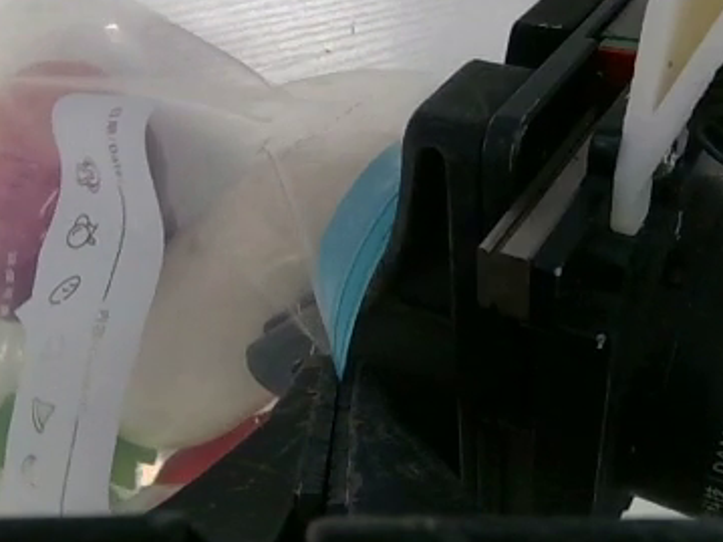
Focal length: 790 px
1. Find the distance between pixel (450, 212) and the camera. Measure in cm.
10.8
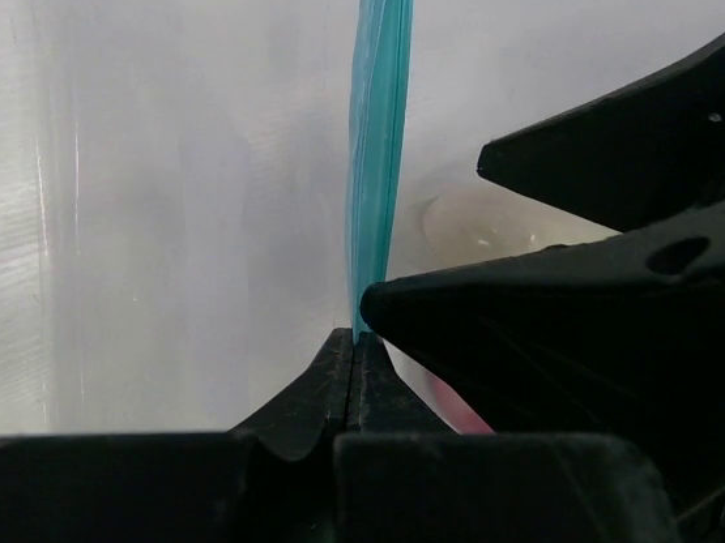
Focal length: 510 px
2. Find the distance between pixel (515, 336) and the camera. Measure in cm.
10.2
